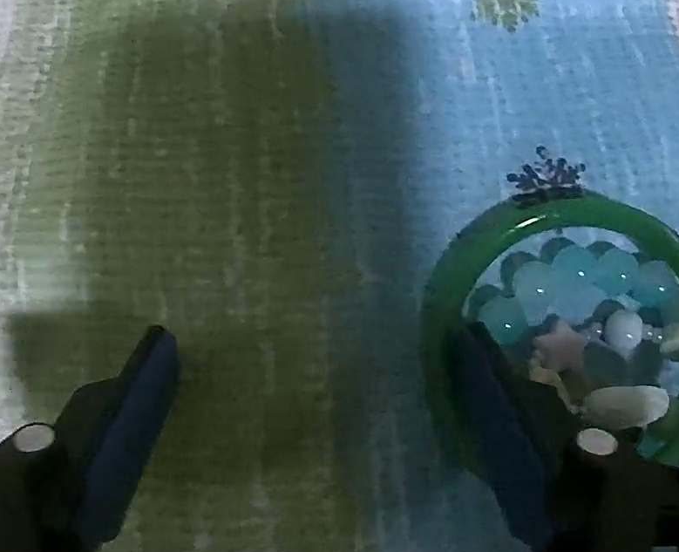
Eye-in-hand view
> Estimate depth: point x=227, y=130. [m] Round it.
0.13 m
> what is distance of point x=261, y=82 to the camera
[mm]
136 mm
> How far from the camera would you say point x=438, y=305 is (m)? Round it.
0.12 m
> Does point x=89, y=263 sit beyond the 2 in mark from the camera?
Yes
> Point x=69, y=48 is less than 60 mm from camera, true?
No
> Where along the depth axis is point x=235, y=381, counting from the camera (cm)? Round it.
12 cm
